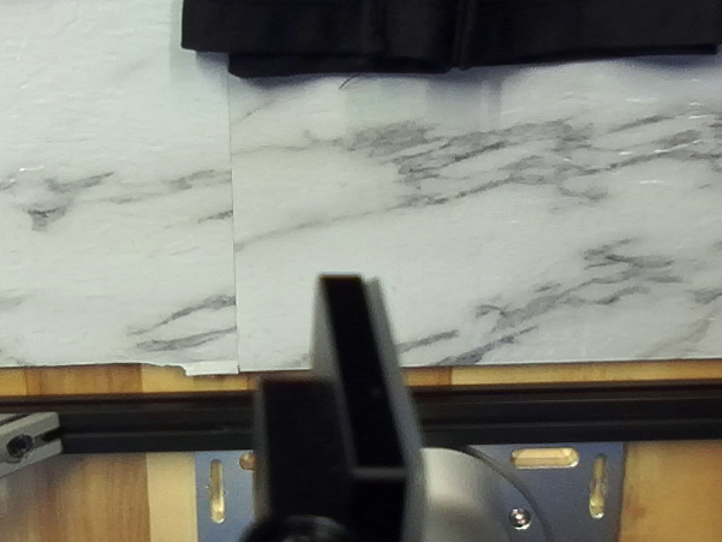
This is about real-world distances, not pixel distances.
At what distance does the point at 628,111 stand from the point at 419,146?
0.270 ft

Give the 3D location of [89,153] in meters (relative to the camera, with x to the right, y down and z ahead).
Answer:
(-0.110, -0.048, 0.501)

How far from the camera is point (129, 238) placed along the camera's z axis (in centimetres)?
51.4

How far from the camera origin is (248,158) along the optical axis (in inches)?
20.01

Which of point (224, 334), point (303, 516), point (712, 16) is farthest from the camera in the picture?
point (224, 334)

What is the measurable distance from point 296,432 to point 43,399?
0.430 m

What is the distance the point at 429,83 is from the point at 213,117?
8.6 cm

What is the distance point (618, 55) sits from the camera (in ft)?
1.666

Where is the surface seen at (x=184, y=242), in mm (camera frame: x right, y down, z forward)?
(-73, -12, 517)

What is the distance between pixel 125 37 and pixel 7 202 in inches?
3.27

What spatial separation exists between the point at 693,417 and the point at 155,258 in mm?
236

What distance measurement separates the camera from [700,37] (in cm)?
50.1

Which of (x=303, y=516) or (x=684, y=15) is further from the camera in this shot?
(x=684, y=15)

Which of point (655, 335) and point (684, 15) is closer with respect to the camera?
point (684, 15)

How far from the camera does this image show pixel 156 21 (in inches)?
19.23

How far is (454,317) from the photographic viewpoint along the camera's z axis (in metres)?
0.538

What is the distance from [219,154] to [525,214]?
127 millimetres

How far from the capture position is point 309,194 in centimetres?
51.6

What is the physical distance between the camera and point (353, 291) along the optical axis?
13.7 cm

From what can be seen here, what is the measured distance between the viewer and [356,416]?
11.9 centimetres

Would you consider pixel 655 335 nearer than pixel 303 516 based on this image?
No

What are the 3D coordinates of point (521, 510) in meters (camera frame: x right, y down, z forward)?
(0.068, 0.104, 0.559)

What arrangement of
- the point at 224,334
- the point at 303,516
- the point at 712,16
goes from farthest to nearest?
the point at 224,334 → the point at 712,16 → the point at 303,516
